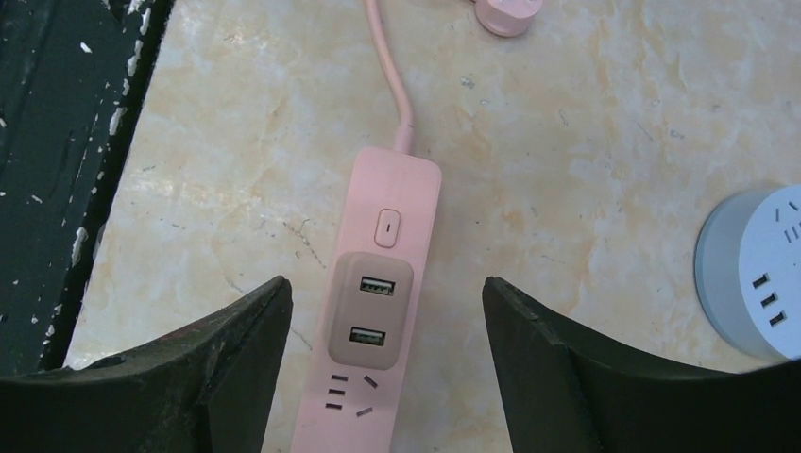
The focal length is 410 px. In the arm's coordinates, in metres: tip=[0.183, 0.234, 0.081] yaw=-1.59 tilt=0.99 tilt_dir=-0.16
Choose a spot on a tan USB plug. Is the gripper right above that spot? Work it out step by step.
Tan USB plug: at (374, 277)
Going straight down, the gripper lands at: (375, 283)
Offset right in the image ≈ -0.001 m
Offset up in the image ≈ 0.003 m
Image right, in the arm's axes = (cos(yaw), sin(yaw)) = (cos(-1.59), sin(-1.59)) = (-0.019, -1.000)
Image up, in the arm's axes = (-sin(yaw), cos(yaw)) = (1.000, -0.019)
Move = offset right · image right + offset up · image up = -0.001 · (-0.019, -1.000) + 0.003 · (1.000, -0.019) = (0.003, 0.001) m
Goal = tip + move = (0.183, 0.234) + (0.003, 0.001) = (0.186, 0.235) m
Distance to move = √(0.003² + 0.001²) = 0.003 m
Lined up (within 0.02 m)? 0.003 < 0.02, so yes
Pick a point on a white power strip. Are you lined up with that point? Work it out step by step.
White power strip: at (749, 241)
Going straight down, the gripper lands at: (375, 283)
Offset right in the image ≈ 0.218 m
Offset up in the image ≈ 0.023 m
Image right, in the arm's axes = (cos(yaw), sin(yaw)) = (cos(-1.59), sin(-1.59)) = (-0.019, -1.000)
Image up, in the arm's axes = (-sin(yaw), cos(yaw)) = (1.000, -0.019)
Move = offset right · image right + offset up · image up = 0.218 · (-0.019, -1.000) + 0.023 · (1.000, -0.019) = (0.019, -0.218) m
Goal = tip + move = (0.183, 0.234) + (0.019, -0.218) = (0.202, 0.016) m
Distance to move = √(0.019² + (-0.218)²) = 0.219 m
Lined up (within 0.02 m)? 0.219 ≥ 0.02, so no
